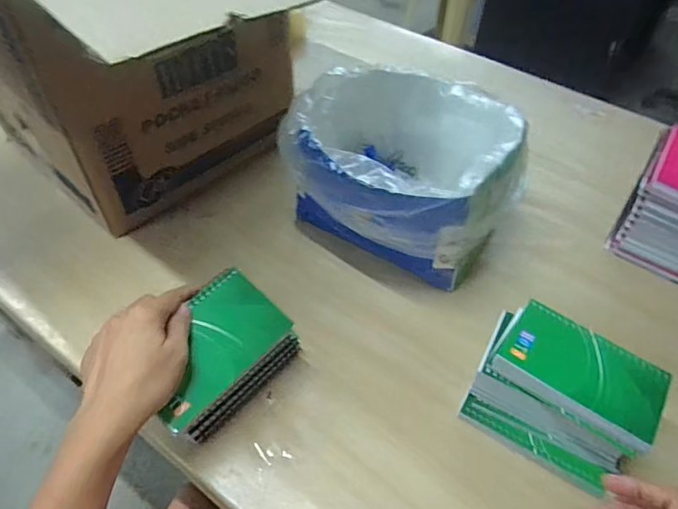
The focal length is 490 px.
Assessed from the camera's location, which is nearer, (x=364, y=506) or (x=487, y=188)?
(x=364, y=506)

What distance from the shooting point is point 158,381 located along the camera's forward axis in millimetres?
348

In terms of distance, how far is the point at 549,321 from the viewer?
1.452 feet

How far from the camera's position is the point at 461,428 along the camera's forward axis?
447 millimetres

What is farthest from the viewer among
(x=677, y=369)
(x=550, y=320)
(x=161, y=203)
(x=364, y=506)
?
(x=161, y=203)

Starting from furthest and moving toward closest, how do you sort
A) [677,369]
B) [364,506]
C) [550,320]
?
[677,369] > [550,320] > [364,506]

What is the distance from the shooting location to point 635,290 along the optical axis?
1.960ft

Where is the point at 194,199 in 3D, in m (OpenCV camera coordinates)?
(-0.184, -0.070, 0.628)

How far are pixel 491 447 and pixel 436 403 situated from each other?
0.061 metres

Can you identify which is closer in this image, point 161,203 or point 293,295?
point 293,295

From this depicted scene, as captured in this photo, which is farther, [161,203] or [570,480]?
[161,203]

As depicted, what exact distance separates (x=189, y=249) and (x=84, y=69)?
8.75 inches

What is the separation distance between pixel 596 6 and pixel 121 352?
8.091ft

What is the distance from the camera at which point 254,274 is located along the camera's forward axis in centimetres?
56.9

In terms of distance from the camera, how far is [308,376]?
0.480 meters

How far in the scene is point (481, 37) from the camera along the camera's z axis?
2.548m

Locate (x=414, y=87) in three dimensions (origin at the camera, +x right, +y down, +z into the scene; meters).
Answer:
(0.094, -0.208, 0.603)

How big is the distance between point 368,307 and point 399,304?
0.035m

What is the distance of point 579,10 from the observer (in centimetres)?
216.8

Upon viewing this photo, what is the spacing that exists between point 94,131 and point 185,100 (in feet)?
0.342

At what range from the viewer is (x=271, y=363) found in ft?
1.513

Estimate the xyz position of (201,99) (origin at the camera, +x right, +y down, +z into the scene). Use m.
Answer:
(-0.159, -0.179, 0.568)

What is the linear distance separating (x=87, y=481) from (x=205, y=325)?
145mm
